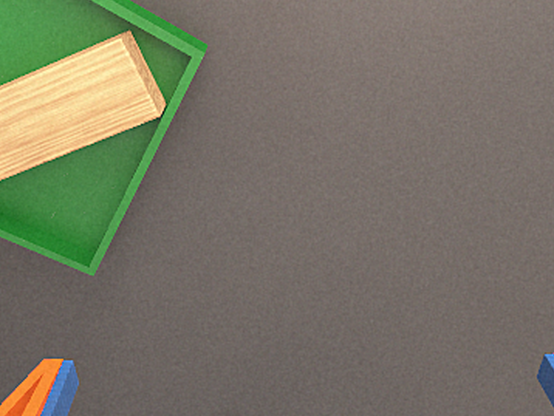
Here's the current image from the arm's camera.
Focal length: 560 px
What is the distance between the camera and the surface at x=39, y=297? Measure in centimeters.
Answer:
approximately 28.0 cm
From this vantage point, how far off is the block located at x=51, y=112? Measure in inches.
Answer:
approximately 8.5 in
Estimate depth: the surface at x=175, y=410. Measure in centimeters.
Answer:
approximately 31.9 cm
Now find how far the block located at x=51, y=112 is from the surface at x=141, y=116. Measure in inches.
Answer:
approximately 1.3 in
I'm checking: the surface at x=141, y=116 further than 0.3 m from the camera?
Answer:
no
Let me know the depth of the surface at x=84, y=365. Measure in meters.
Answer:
approximately 0.301 m
